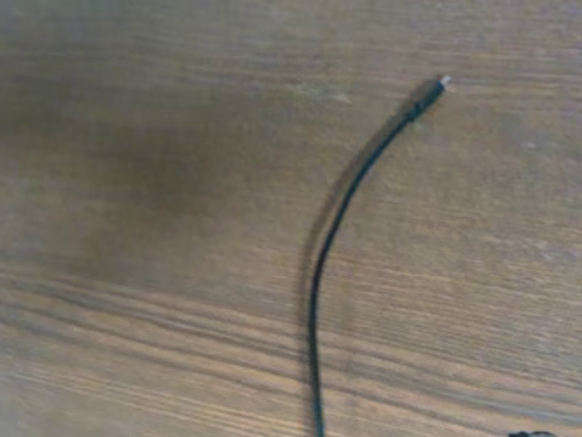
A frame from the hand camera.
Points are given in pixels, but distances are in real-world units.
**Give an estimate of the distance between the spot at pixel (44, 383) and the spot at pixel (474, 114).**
28.1 centimeters

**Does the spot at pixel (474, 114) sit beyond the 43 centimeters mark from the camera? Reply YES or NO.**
NO

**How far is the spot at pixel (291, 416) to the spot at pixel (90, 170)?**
19.0 centimeters

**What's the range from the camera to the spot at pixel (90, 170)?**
34.3 centimeters

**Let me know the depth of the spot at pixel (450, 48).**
34.3 centimeters

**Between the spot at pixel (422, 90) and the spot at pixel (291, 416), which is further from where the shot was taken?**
The spot at pixel (422, 90)

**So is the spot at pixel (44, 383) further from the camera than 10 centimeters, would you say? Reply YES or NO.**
YES

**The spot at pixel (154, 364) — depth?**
29.6 centimeters

